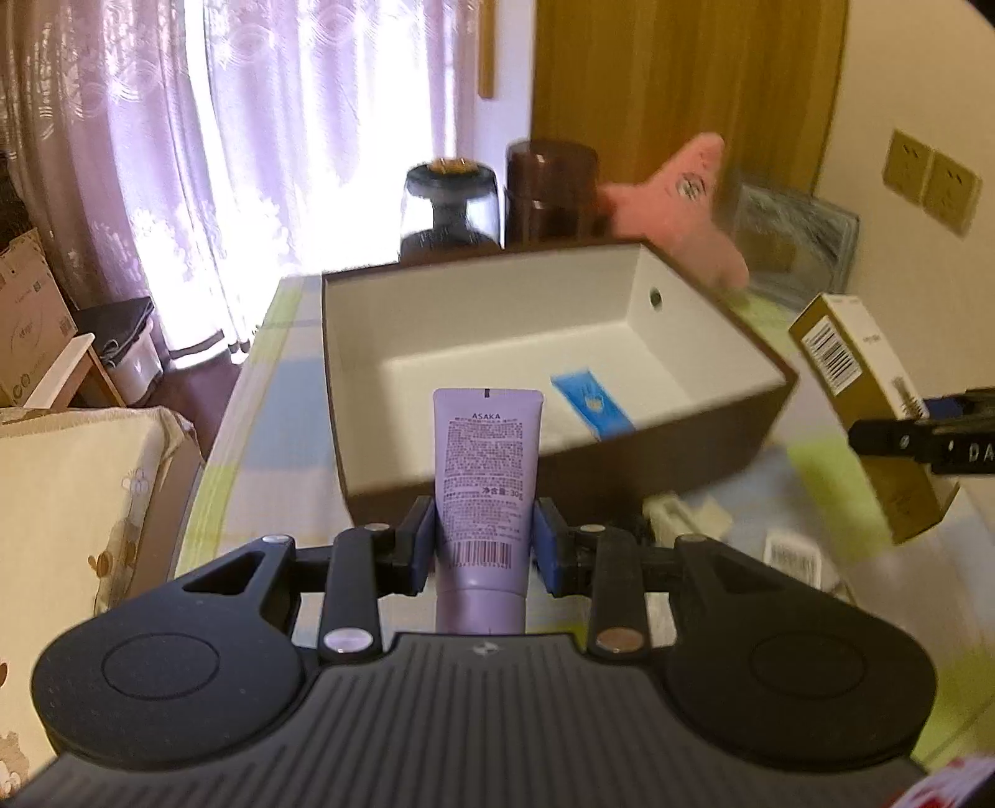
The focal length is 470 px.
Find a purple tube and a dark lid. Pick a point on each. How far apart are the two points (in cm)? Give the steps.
Purple tube: pixel (485, 430), depth ~ 14.3 cm
Dark lid: pixel (554, 172), depth ~ 46.6 cm
Gap across the image ~ 26.8 cm
Depth gap = 46.6 - 14.3 = 32.3 cm
Distance = sqrt(gap across the image**2 + depth gap**2) = sqrt(26.8**2 + 32.3**2) = 42.0 cm
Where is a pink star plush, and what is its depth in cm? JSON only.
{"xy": [668, 211], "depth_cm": 51.0}
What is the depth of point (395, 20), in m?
1.000
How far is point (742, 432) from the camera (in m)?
0.326
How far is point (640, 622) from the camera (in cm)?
6.5
